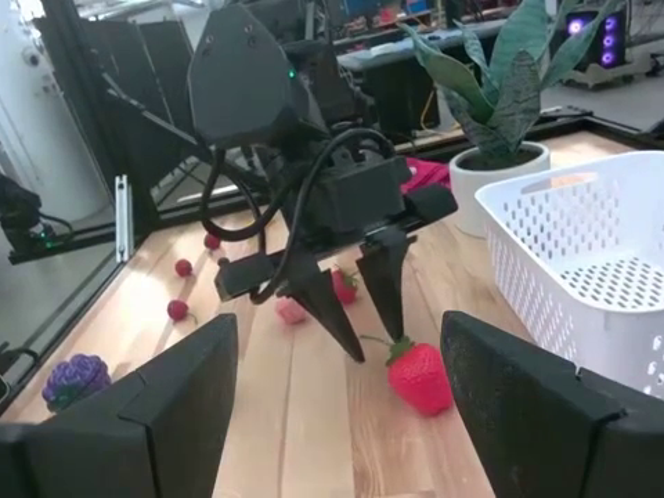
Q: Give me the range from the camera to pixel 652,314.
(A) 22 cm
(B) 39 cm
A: (A)
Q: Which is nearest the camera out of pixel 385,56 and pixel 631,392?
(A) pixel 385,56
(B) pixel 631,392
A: (B)
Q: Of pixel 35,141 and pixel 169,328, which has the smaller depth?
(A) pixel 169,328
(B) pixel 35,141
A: (A)
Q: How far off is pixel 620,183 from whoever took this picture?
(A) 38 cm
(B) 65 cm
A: (A)
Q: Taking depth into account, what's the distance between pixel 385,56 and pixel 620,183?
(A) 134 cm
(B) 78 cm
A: (B)
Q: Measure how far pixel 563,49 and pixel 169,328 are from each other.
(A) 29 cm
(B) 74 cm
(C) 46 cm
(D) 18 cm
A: (C)
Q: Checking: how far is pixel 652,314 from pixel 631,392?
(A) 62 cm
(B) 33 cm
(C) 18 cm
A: (C)
